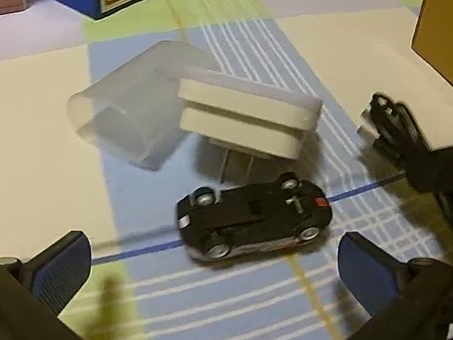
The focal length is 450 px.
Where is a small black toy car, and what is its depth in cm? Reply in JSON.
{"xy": [282, 213], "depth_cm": 18.0}
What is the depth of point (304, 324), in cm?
16.2
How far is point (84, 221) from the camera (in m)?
0.19
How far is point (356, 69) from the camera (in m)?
0.30
